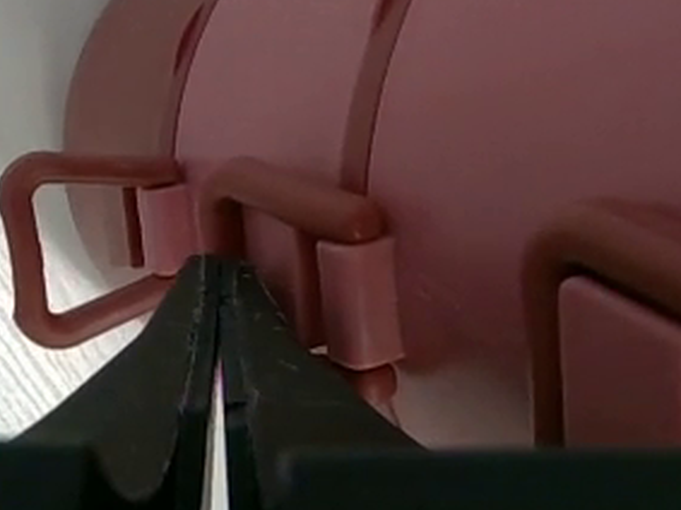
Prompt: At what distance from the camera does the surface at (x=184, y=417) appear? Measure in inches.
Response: 3.4

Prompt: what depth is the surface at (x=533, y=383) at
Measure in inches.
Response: 4.3

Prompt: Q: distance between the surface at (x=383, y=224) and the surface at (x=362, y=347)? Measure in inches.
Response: 0.7

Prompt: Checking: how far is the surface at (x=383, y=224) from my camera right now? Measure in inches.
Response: 5.1

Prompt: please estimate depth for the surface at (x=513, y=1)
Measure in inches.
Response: 4.8

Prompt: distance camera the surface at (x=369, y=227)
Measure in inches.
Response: 5.0

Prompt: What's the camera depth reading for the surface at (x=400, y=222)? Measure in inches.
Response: 5.0

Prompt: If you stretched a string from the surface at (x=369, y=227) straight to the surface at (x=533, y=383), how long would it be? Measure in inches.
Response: 1.2

